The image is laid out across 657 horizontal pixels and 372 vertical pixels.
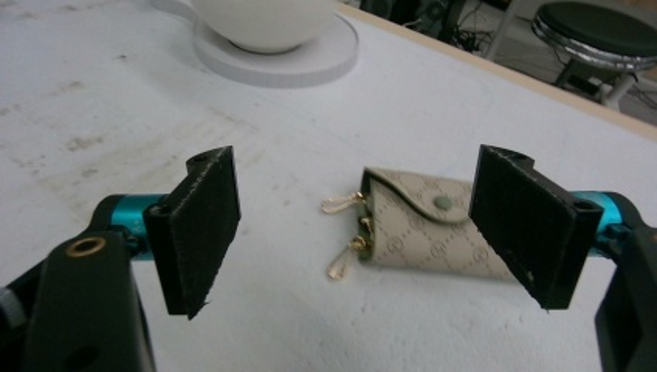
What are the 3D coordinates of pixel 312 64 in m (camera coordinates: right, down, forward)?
(-0.014, -0.110, 0.305)

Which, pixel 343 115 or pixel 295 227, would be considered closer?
pixel 295 227

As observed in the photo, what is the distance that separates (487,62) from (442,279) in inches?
13.07

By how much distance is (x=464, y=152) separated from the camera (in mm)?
270

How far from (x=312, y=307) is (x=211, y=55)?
0.24 m

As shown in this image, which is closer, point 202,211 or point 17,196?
point 202,211

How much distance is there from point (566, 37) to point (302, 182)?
1.00m

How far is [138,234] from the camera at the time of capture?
3.09 inches

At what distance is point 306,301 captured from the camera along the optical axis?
0.17 meters

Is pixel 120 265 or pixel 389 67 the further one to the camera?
pixel 389 67

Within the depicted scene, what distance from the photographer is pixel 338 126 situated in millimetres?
273

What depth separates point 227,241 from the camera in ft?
0.32

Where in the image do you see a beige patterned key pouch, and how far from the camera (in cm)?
(433,233), 18.4 cm

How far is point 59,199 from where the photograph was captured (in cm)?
19.5

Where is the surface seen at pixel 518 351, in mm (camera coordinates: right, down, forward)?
(97, 85, 171)

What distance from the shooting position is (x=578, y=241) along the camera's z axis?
0.07 meters

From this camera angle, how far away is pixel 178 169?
8.69 inches

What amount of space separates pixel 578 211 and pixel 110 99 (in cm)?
30.1
